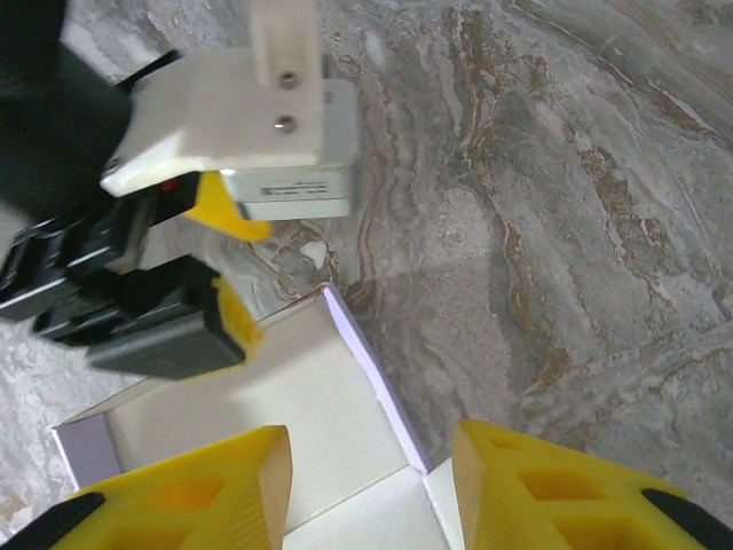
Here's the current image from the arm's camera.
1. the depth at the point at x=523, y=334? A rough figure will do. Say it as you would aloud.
thirty-four centimetres
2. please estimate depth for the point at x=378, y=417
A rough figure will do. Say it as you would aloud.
thirty-three centimetres
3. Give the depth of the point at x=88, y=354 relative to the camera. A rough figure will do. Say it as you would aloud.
sixteen centimetres
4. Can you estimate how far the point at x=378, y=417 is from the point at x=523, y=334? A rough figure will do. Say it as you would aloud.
thirteen centimetres
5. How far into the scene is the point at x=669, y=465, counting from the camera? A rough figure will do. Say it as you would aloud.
thirty-three centimetres
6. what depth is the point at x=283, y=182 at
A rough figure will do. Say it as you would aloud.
thirteen centimetres
